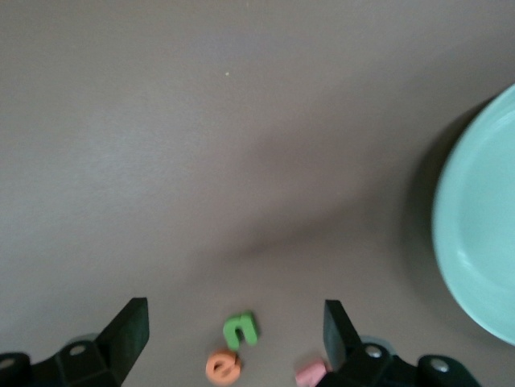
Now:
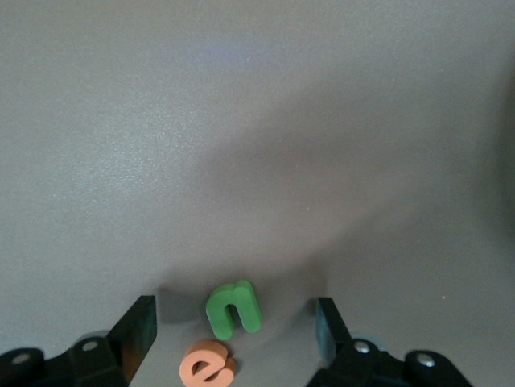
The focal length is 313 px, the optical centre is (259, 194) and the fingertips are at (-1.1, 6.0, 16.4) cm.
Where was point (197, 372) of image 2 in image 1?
[217, 368]
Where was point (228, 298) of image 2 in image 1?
[237, 323]
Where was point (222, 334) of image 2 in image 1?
[233, 346]
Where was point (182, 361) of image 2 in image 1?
[207, 362]
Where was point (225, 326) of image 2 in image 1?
[235, 341]
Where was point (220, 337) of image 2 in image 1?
[231, 348]
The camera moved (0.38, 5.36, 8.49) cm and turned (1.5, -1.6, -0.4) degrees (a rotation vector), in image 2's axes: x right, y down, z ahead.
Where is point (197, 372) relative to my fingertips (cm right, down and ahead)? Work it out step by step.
Same point in image 1: (217, 368)
Lens distortion: small
Corrected for the turn = (217, 368) rotated by (-1.5, 1.6, 0.4) degrees = (224, 378)
Disparity in x = 224 - 197 = 27 px
Pixels from centre = 224 - 259 = -35 px
Depth = (focal length · move right - pixels from centre · move ahead) / disparity = (313 · 0.38 - (-35) · 8.49) / 27 = (118.94 - (-297.15)) / 27 = 416.09 / 27 = 15.4 cm
Right of the camera = (x - centre x) · depth / focal length = (197 - 259) · 15.4 / 313 = -3.1 cm
Down from the camera = (y - centre y) · depth / focal length = (372 - 194) · 15.4 / 313 = 8.8 cm
Offset = (right, down, depth) - fingertips = (-3.1, 8.8, 15.4) - (-1.1, 6.0, 16.4) = (-2.0, 2.8, -1.0) cm
If I closed now, would that point be between the fingertips? no
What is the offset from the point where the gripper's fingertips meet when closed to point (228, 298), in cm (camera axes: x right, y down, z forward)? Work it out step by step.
Same point in image 1: (237, 323)
Lens distortion: small
Corrected for the turn = (237, 323) rotated by (-1.5, 1.6, 0.4) degrees = (245, 332)
Disparity in y = 332 - 298 = 34 px
Pixels from centre = 332 - 194 = 138 px
Depth = (focal length · move down - pixels from centre · move ahead) / disparity = (313 · 5.36 - 138 · 8.49) / 34 = (1677.68 - 1171.62) / 34 = 506.06 / 34 = 14.9 cm
Right of the camera = (x - centre x) · depth / focal length = (228 - 259) · 14.9 / 313 = -1.5 cm
Down from the camera = (y - centre y) · depth / focal length = (298 - 194) · 14.9 / 313 = 5.0 cm
Offset = (right, down, depth) - fingertips = (-1.5, 5.0, 14.9) - (-1.1, 6.0, 16.4) = (-0.4, -1.0, -1.5) cm
If I closed now, would that point be between the fingertips? maybe
